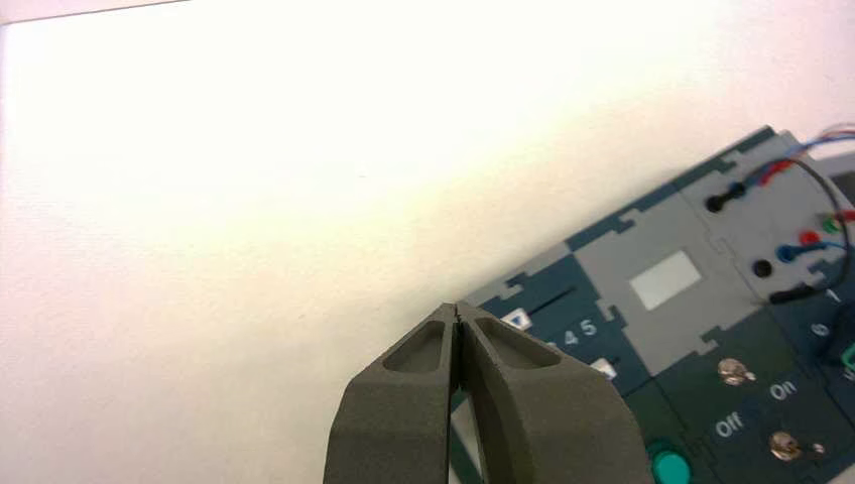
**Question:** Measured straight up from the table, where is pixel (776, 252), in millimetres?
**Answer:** 87

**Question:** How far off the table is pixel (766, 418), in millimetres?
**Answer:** 86

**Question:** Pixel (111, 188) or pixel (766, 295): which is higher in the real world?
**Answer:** pixel (766, 295)

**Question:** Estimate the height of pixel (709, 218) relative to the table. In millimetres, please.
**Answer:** 86

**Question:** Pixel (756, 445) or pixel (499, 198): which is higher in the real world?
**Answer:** pixel (756, 445)

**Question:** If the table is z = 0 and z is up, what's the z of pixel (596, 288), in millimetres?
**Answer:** 86

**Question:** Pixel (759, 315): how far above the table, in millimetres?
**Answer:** 86

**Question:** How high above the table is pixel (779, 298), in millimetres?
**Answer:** 88

